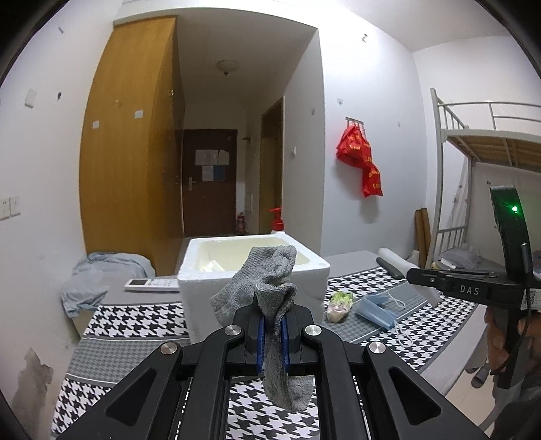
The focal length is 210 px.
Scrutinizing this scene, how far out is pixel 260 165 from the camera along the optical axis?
289.1cm

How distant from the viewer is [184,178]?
352.8 centimetres

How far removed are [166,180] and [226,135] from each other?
2.109m

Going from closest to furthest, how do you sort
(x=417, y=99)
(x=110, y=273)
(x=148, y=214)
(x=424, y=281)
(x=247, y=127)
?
(x=424, y=281), (x=110, y=273), (x=148, y=214), (x=417, y=99), (x=247, y=127)

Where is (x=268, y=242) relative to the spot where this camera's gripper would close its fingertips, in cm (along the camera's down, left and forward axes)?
(-2.3, 0.6, 24.9)

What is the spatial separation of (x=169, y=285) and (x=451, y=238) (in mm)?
2207

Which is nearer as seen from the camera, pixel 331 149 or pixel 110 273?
pixel 110 273

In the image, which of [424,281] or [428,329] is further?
[428,329]

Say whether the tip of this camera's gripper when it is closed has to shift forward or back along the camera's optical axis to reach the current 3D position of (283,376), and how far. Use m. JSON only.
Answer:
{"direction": "back", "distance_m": 0.045}

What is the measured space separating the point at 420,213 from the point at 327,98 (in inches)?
66.79

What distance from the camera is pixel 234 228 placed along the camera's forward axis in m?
4.091

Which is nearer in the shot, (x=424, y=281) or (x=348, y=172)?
(x=424, y=281)

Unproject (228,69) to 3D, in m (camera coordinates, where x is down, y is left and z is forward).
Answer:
(-2.163, 0.568, 2.030)

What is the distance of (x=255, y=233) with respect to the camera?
337.8cm

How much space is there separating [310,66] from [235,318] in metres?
2.106

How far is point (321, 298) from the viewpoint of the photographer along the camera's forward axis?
253mm

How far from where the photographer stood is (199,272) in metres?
0.218

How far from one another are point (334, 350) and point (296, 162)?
1992 millimetres

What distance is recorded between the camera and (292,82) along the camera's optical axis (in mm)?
1770

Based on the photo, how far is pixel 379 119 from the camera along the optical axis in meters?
1.560

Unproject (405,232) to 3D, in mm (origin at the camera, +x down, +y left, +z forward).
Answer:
(-43, -1519, 2016)

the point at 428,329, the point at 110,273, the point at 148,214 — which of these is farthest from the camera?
the point at 148,214

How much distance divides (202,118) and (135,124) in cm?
275.0

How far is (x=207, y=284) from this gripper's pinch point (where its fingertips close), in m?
0.101

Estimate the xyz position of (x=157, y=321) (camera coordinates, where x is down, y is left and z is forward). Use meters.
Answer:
(0.172, 0.232, 0.351)

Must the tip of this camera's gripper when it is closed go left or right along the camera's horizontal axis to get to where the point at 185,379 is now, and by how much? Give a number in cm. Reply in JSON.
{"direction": "left", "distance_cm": 3.2}

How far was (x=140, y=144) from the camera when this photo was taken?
1104 millimetres
